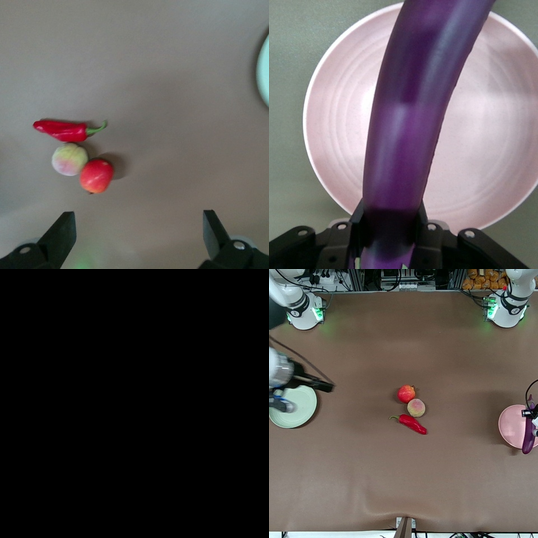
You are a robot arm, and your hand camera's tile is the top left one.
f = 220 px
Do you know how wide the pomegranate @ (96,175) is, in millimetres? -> 71 millimeters.
